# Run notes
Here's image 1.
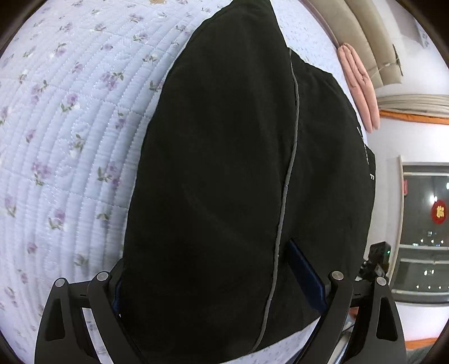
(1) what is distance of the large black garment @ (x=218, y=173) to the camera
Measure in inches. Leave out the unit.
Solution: 3.5
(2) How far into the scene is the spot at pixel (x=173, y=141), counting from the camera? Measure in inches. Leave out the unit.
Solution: 3.4
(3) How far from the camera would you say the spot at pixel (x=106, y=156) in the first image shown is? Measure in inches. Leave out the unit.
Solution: 3.6
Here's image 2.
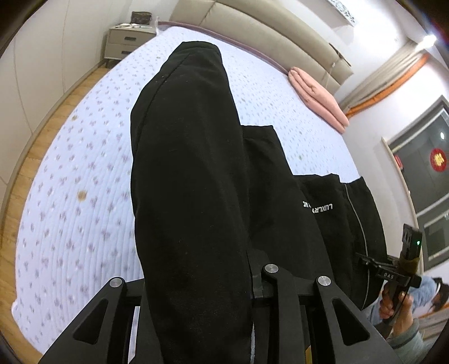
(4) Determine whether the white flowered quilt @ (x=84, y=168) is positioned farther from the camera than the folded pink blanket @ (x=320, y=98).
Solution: Nope.
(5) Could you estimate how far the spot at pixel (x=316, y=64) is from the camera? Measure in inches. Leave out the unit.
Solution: 44.3
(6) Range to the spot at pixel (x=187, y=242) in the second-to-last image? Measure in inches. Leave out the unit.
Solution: 3.2
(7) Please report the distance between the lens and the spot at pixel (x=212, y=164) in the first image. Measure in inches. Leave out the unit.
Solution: 3.5
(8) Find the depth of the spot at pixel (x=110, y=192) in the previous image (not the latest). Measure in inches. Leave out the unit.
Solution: 3.7
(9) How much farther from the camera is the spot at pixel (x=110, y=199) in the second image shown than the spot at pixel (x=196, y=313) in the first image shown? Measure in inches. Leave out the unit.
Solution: 7.2
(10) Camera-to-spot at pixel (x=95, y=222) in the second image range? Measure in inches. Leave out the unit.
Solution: 9.1
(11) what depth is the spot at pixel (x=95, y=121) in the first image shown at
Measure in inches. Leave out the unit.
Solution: 3.3
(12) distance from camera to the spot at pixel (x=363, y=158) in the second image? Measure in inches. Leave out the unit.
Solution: 58.7
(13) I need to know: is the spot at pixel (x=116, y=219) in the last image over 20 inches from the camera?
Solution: Nope.
